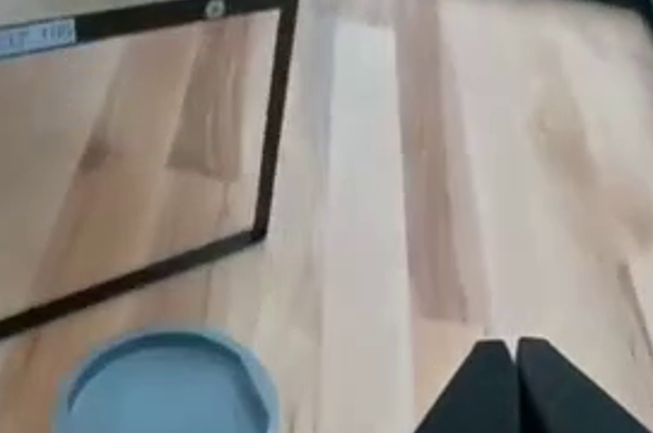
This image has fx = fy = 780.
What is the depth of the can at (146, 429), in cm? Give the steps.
Real size ≈ 6.3 cm
Edge pixels: (56, 429), (275, 429)
Size in pixels = 275 − 56 = 219 px
Depth = focal length × real size ÷ size in pixels = 780 × 6.3 ÷ 219 = 22.4 cm
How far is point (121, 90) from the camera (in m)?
0.462
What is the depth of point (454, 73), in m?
0.561
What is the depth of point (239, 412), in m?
0.244
